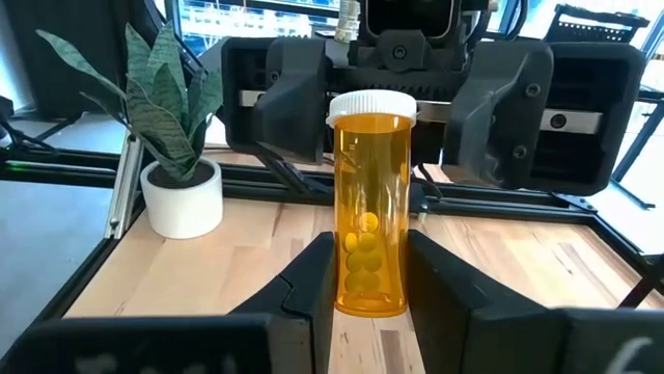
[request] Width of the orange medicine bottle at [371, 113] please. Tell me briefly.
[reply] Measured across, the orange medicine bottle at [371, 113] comes to 2.1 centimetres.
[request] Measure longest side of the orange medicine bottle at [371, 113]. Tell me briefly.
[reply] At its longest, the orange medicine bottle at [371, 113] measures roughly 6.3 centimetres.
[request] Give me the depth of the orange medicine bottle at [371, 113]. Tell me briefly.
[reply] From the lens, the orange medicine bottle at [371, 113] is about 9.6 centimetres away.
